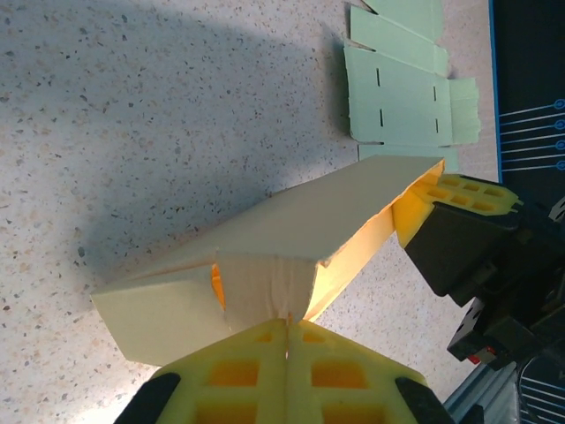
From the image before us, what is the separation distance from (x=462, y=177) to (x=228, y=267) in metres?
0.164

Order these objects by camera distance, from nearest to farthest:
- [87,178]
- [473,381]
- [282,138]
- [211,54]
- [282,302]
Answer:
1. [282,302]
2. [87,178]
3. [211,54]
4. [282,138]
5. [473,381]

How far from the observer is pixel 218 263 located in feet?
0.380

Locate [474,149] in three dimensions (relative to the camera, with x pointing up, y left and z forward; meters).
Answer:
(0.104, -0.323, 0.574)

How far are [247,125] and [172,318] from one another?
0.167 metres

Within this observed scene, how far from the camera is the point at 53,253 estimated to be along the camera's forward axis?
0.182m

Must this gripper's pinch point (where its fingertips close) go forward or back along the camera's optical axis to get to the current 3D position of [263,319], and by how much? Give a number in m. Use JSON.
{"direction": "forward", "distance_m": 0.019}

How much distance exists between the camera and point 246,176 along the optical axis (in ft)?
0.874

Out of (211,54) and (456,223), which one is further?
(211,54)

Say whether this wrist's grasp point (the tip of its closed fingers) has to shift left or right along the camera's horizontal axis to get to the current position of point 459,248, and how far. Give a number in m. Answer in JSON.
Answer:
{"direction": "right", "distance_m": 0.090}

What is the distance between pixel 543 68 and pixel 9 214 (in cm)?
81.4

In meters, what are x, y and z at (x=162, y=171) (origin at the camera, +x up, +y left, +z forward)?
(0.026, 0.077, 0.222)

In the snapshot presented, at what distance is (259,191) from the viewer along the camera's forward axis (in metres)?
0.274

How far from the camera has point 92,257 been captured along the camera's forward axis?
19.4 cm

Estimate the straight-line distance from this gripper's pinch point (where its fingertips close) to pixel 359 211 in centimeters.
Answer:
6.1

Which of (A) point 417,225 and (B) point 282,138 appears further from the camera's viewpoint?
(B) point 282,138

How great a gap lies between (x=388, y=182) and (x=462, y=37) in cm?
51.6

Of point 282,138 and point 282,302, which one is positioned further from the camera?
point 282,138

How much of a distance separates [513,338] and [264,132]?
211mm

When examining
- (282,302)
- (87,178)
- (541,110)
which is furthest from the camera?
(541,110)

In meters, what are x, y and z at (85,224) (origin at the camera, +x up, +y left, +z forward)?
(-0.007, 0.111, 0.192)

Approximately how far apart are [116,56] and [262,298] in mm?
179

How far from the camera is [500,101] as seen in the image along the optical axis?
683 millimetres

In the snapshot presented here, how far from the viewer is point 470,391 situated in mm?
552

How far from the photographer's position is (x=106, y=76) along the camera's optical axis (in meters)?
0.200

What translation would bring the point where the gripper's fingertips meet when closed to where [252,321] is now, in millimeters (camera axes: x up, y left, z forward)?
(-3, 11, 22)

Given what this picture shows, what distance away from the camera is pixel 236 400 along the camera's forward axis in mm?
57
